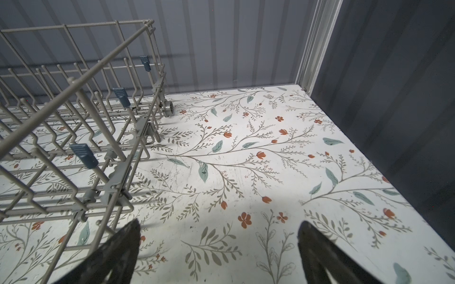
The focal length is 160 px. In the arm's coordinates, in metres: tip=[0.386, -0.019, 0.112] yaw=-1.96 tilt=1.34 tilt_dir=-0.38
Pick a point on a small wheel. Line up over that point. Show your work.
Small wheel: pixel (168, 109)
Going straight down, the gripper lands at: (223, 275)
Gap right in the picture: about -0.111 m
Gap up in the picture: about 0.247 m
Picture right, in the arm's axes = (cos(yaw), sin(yaw)) = (cos(-1.96), sin(-1.96)) = (-0.379, -0.925)
Picture up, in the arm's axes = (-sin(yaw), cos(yaw)) = (0.925, -0.379)
Move = gap right * picture right + gap up * picture up = -0.111 * (-0.379, -0.925) + 0.247 * (0.925, -0.379) = (0.271, 0.009) m
Goal = tip + move = (0.386, -0.019) + (0.271, 0.009) = (0.657, -0.010) m
Distance to move = sqrt(0.271^2 + 0.009^2) = 0.271 m
Lined up before moving (within 0.02 m)? 0.271 >= 0.02, so no
